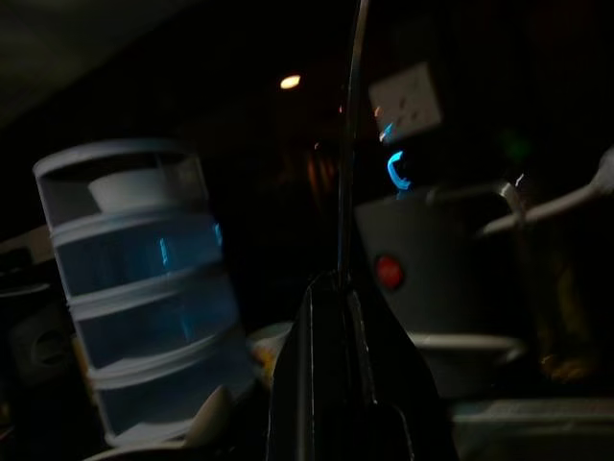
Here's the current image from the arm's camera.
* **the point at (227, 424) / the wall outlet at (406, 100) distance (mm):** 465
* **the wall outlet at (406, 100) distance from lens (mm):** 503
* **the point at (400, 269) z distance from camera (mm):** 401
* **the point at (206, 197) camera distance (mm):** 611
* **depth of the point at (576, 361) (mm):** 381
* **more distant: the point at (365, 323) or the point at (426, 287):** point at (426, 287)
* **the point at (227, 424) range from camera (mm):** 472
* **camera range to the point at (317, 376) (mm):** 68
